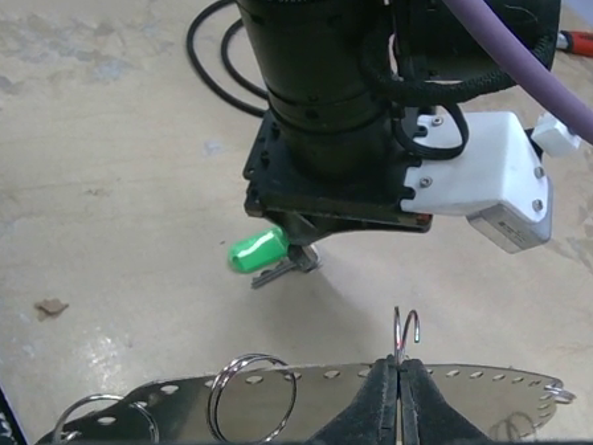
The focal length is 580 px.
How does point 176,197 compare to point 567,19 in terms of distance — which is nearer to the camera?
point 176,197

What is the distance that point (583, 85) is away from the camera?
59.1cm

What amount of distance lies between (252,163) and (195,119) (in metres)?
0.174

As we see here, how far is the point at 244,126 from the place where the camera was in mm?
472

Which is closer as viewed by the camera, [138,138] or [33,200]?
[33,200]

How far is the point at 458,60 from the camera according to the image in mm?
209

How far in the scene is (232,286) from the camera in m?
0.380

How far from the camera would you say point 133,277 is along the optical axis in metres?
0.377

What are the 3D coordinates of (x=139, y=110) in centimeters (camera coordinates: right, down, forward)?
(-11.5, -8.3, 46.7)

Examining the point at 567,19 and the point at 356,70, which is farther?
the point at 567,19

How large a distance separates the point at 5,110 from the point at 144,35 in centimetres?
13.2

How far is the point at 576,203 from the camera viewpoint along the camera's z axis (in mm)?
474

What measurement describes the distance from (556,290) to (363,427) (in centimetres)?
37.1

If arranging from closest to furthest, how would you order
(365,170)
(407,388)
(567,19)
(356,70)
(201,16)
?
(407,388)
(356,70)
(365,170)
(201,16)
(567,19)

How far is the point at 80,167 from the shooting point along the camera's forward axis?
1.398ft

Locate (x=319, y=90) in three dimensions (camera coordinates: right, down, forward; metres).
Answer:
(0.010, -0.053, 0.237)

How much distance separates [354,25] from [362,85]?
2.9cm

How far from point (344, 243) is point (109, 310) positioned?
6.17 inches

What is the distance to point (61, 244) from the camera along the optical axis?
385 mm

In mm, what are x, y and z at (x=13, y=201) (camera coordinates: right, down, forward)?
(-174, -12, 401)

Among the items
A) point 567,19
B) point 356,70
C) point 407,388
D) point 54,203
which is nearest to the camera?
point 407,388

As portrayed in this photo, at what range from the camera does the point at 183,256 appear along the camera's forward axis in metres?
0.390

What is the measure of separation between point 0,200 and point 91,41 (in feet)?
0.561
